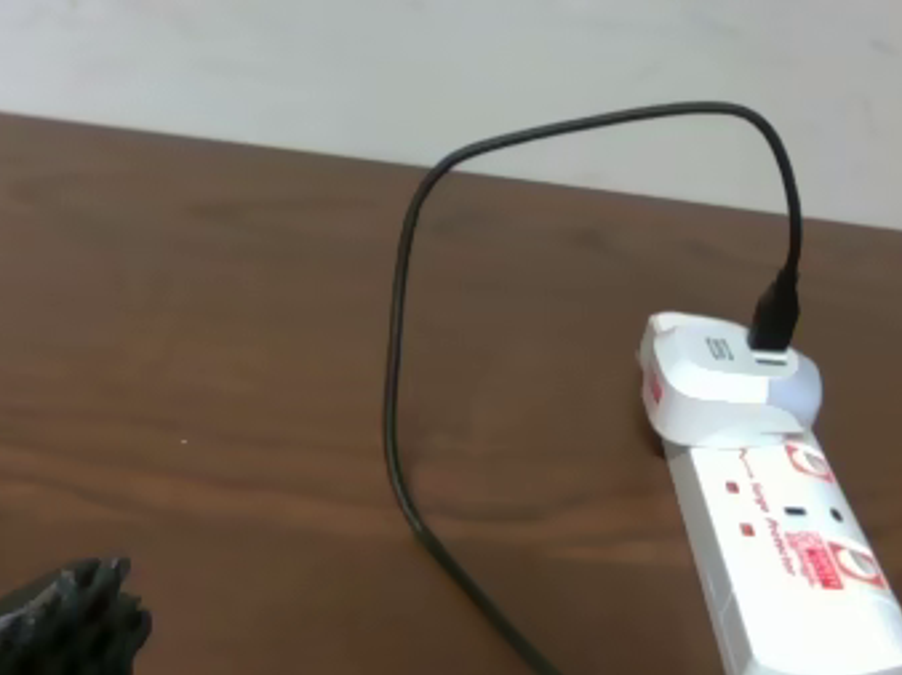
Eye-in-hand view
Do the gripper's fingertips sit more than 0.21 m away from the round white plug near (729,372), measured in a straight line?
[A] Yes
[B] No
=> A
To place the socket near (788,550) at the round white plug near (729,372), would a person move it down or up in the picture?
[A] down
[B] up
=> B
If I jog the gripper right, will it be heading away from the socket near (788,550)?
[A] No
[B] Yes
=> A
